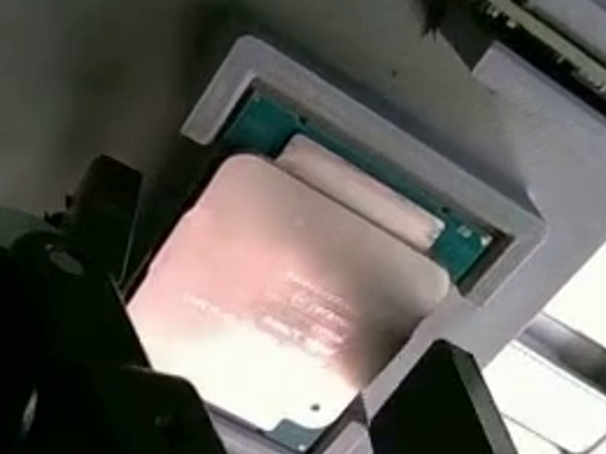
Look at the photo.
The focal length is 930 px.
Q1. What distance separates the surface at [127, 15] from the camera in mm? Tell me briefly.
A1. About 142 mm from the camera.

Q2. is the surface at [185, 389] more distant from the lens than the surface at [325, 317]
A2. No

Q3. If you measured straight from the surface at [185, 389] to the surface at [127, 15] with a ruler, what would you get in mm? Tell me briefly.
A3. About 71 mm apart.

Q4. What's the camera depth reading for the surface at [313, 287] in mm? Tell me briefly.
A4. Estimated at 148 mm.

